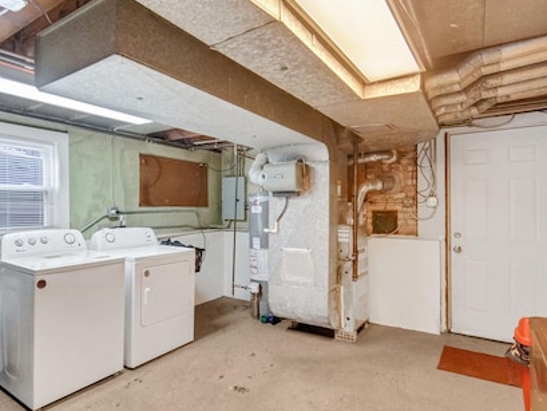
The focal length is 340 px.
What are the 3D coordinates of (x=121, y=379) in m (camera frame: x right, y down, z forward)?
(-1.24, 1.40, 2.63)

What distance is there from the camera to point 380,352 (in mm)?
3396

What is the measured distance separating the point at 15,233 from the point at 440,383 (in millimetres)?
3582

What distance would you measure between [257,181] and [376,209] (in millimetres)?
1669

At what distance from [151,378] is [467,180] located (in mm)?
3708

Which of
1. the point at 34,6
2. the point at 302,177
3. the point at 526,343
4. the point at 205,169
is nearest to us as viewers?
the point at 34,6

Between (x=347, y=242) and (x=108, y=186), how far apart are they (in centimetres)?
266

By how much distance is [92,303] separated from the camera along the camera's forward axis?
8.15 ft

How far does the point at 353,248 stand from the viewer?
3.79 metres

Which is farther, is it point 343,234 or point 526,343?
point 343,234

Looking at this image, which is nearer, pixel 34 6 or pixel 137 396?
pixel 34 6

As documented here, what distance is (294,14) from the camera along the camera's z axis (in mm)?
1472

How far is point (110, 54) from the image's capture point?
1345mm

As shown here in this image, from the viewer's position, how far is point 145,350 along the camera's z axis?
2.91m

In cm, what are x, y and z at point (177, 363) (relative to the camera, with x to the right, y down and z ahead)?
(-86, 139, 294)

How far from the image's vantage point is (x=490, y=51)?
2145 mm

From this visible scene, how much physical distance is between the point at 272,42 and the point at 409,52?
850 millimetres

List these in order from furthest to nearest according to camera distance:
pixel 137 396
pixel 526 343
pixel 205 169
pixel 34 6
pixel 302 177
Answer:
pixel 205 169
pixel 302 177
pixel 137 396
pixel 526 343
pixel 34 6

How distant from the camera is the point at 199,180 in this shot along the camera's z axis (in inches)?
196

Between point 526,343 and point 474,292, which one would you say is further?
point 474,292

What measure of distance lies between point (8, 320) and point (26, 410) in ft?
2.06

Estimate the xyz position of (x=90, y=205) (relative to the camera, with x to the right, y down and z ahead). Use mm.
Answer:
(-1968, 0, 3462)

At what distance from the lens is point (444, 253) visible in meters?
4.06
